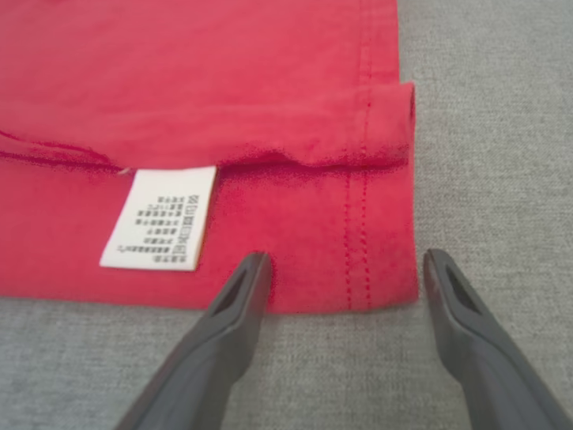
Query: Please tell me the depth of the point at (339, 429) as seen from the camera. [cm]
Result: 8.6 cm.
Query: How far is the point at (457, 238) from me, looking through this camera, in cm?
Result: 10.9 cm.
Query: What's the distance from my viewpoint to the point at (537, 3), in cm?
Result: 19.4 cm.
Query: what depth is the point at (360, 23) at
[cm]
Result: 18.9 cm.
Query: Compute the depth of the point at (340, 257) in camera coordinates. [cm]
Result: 10.8 cm.
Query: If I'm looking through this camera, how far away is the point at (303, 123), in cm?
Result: 12.8 cm.
